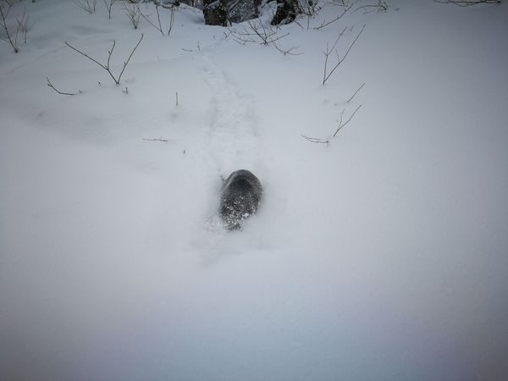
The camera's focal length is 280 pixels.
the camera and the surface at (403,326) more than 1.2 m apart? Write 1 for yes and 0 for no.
1
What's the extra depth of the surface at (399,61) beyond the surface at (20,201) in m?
Something like 0.55 m.
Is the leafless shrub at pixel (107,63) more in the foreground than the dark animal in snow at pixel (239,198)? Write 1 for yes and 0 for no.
0
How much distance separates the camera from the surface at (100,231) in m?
2.00 m or so.
